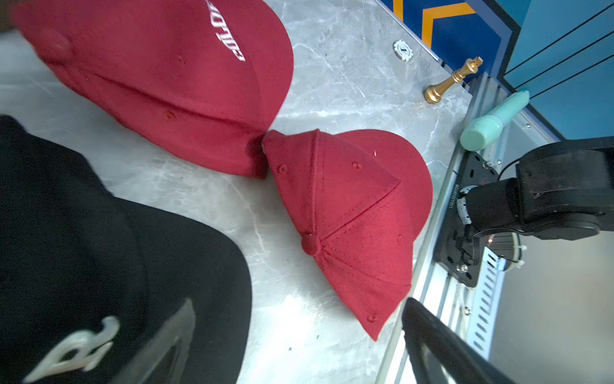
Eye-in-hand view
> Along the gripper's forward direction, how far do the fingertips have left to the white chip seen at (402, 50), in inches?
14.8 in
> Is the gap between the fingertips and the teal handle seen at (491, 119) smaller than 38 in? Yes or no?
Yes
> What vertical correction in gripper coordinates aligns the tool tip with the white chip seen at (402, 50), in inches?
Up: 4.7 in
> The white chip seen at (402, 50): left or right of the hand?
Right
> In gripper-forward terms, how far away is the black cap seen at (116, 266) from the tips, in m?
0.059 m
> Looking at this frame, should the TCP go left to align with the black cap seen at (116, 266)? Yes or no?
Yes
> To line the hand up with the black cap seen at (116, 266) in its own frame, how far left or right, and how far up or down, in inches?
Left: 5.5 in; down: 1.4 in
